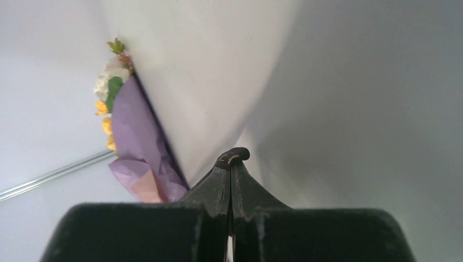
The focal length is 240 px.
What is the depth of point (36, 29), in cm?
52.2
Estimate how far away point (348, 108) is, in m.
0.082
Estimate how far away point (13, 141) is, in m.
0.757
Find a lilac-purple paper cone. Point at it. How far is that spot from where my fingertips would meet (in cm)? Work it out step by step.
Where the fingertips would meet: at (230, 157), depth ≈ 14.9 cm
Lilac-purple paper cone: at (137, 134), depth ≈ 41.6 cm
Ahead = object depth − fingertip depth = 41.6 − 14.9 = 26.7 cm
Right of the fingertips ≈ -16.9 cm
Down from the fingertips ≈ -1.2 cm
Distance = √(ahead² + right² + down²) = √(26.7² + (-16.9)² + (-1.2)²) = 31.6 cm
